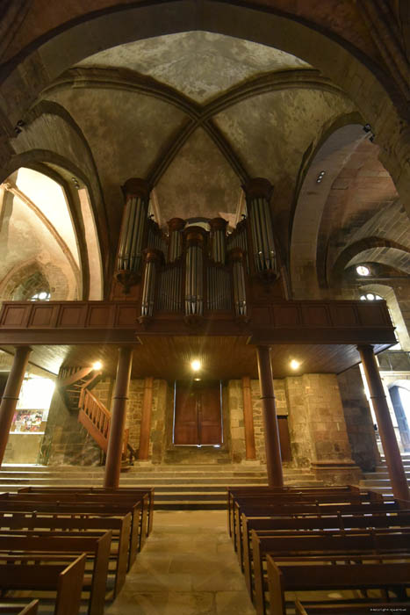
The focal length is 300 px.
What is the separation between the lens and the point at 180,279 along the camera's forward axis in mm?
8383

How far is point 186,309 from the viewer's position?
25.0 ft

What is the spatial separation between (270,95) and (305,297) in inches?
253

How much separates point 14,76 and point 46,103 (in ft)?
14.5

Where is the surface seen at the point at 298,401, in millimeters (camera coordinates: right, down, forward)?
(3297, 3312, 10641)

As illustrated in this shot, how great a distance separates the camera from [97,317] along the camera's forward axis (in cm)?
809

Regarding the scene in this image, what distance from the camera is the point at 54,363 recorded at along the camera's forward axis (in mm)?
9836

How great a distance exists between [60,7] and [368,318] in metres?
8.65

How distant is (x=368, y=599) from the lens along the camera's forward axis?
2.47 meters

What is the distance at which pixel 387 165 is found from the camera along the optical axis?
375cm

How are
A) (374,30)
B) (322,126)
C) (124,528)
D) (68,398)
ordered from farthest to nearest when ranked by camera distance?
(68,398) → (322,126) → (374,30) → (124,528)

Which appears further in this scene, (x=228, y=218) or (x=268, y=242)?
(x=228, y=218)

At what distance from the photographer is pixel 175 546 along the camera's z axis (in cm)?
423

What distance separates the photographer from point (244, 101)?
31.5 feet

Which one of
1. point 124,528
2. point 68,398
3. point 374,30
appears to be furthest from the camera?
point 68,398

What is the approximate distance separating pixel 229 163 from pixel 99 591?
1173 centimetres

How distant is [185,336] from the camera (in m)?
7.70

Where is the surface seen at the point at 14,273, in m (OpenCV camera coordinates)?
(-8.88, -1.58, 14.13)

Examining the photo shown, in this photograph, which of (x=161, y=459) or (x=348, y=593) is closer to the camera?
(x=348, y=593)

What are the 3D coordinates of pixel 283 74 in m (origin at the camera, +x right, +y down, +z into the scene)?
(2.05, -6.11, 7.95)

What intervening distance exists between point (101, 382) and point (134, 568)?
8.41 metres

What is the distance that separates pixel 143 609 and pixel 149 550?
5.07 feet

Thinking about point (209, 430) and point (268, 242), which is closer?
point (268, 242)
